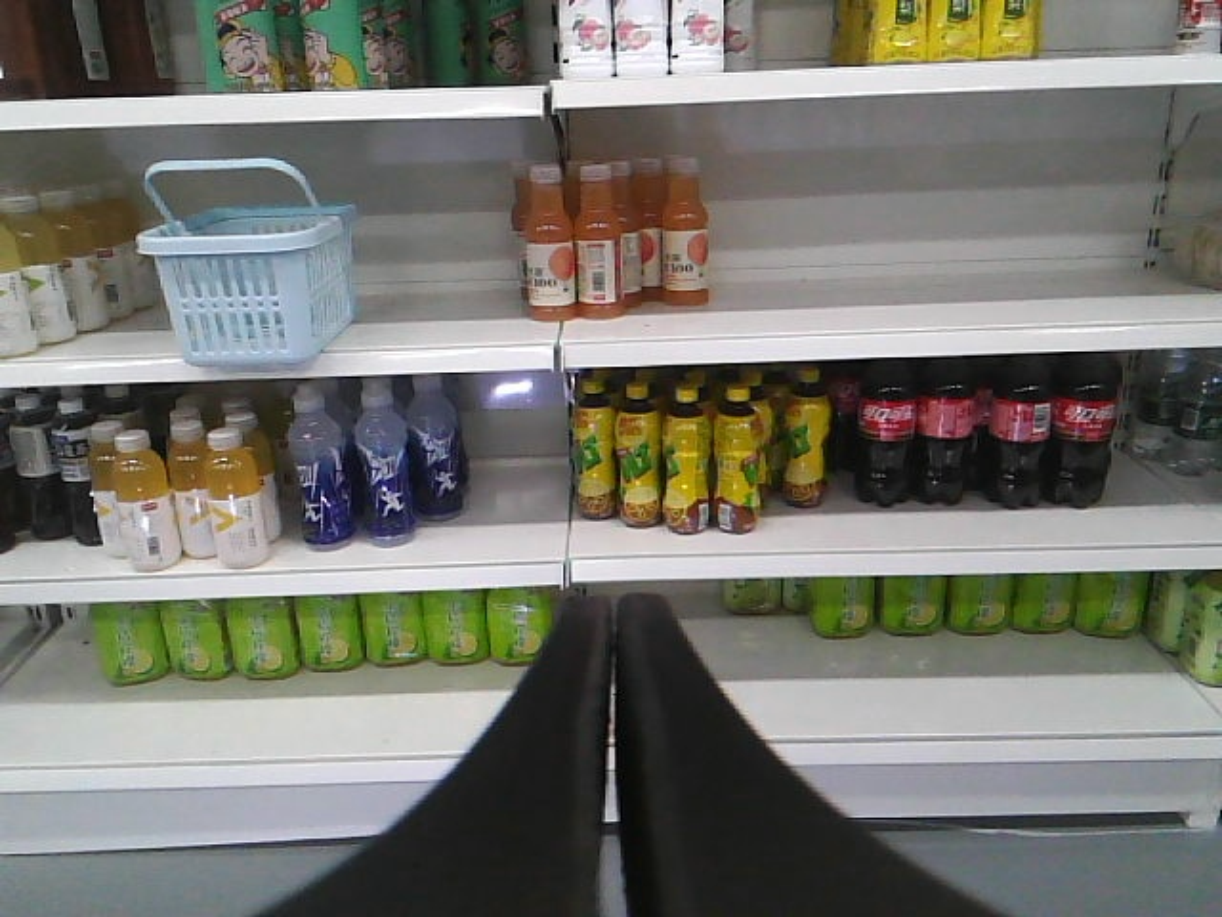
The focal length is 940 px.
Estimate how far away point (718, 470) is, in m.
1.278
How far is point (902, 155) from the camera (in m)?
1.398
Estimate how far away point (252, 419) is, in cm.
127.7
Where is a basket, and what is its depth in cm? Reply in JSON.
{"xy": [256, 277], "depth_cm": 104.2}
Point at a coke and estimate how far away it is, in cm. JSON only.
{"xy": [888, 390], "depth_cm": 131.0}
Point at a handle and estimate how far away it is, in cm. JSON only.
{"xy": [163, 167], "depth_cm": 102.8}
